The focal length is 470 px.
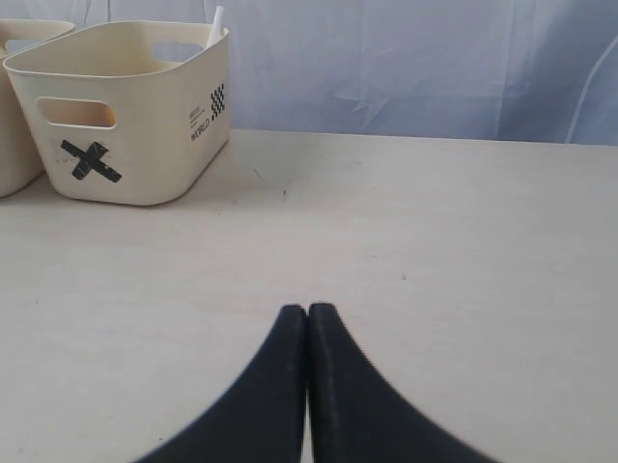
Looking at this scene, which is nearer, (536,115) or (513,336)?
(513,336)

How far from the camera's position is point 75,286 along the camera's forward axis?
39.6 centimetres

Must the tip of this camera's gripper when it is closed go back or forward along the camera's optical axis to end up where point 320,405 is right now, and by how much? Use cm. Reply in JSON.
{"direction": "back", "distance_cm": 4.1}

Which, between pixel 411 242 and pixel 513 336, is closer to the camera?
pixel 513 336

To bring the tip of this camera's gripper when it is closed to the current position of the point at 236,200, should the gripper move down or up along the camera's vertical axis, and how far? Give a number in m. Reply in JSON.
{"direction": "up", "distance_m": 0.044}

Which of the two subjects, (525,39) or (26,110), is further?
(525,39)

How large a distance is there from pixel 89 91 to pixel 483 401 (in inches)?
15.74

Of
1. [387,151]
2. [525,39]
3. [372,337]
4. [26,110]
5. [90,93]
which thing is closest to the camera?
[372,337]

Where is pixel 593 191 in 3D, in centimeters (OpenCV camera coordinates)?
(31.7, -2.2, 53.3)

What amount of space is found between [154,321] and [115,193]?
0.182m

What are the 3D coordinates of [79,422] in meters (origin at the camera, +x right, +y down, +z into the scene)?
(-0.139, 0.129, 0.293)

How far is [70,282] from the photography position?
40.1 centimetres

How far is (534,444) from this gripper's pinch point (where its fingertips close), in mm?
236

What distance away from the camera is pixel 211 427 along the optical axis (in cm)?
6.7

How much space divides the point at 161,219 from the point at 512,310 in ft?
1.092

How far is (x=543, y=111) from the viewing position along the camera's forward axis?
72.9cm

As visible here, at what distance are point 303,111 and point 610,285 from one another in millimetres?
519

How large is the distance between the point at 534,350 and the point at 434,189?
230mm

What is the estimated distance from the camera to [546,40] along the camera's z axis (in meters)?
0.673

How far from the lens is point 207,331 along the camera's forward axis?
35.5 centimetres

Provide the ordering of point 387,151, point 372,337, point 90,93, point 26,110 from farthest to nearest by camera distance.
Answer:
point 387,151
point 26,110
point 90,93
point 372,337

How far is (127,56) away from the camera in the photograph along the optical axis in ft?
2.109

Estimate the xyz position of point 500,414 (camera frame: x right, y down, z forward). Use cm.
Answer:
(12.0, 12.7, 29.9)

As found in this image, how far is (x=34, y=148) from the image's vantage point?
0.528m

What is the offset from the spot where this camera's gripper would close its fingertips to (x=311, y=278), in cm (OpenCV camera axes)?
(0.4, 2.6, 28.6)

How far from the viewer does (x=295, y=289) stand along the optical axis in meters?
0.393

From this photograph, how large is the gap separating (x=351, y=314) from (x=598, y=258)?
23.9 centimetres
